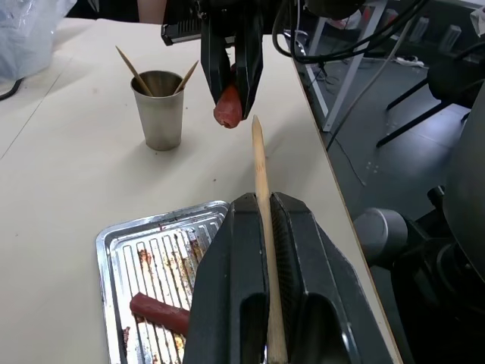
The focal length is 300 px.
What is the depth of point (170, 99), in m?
0.336
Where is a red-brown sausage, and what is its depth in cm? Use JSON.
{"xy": [172, 318], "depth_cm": 23.0}
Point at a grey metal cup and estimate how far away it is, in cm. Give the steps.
Position in the image: (161, 111)
Opposite edges: (154, 71), (169, 149)
Apparent size = √((169 − 154)² + (149 − 71)²) = 79 px
Actual size ≈ 9.7 cm
Distance from the camera = focal length × actual size ÷ apparent size = 300 × 9.7 ÷ 79 = 36.8 cm
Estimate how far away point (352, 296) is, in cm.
6.0
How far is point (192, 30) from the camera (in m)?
0.227
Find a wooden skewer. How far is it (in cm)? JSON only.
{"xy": [276, 344], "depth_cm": 6.6}
